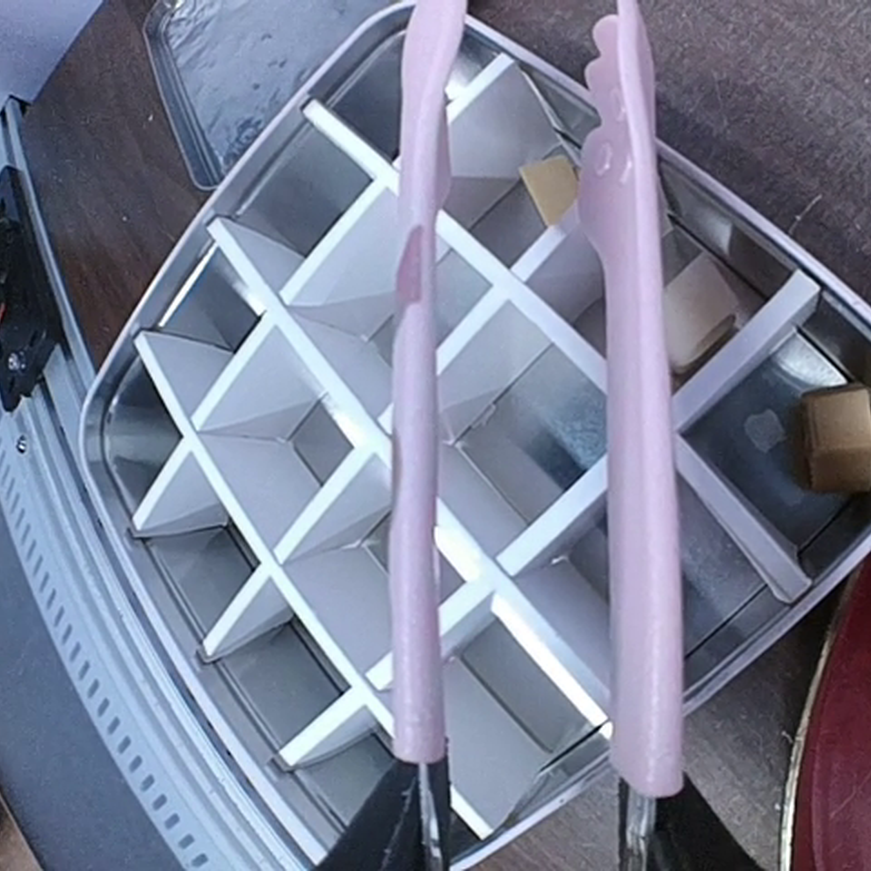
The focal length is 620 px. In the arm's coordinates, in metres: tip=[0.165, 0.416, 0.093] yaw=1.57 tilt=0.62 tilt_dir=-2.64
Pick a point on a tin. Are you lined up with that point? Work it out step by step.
Tin: at (117, 381)
Spot straight below the gripper: (576, 711)
Offset right in the image ≈ -0.151 m
Offset up in the image ≈ 0.082 m
Image right, in the arm's axes = (cos(yaw), sin(yaw)) = (cos(1.57), sin(1.57)) = (0.001, 1.000)
Image up, in the arm's axes = (-sin(yaw), cos(yaw)) = (-1.000, 0.001)
Move = offset right · image right + offset up · image up = -0.151 · (0.001, 1.000) + 0.082 · (-1.000, 0.001) = (-0.082, -0.151) m
New position = tip + move = (0.165, 0.416) + (-0.082, -0.151) = (0.083, 0.265) m
Distance to move = √((-0.082)² + (-0.151)²) = 0.172 m
Lined up (within 0.02 m)? 0.172 ≥ 0.02, so no
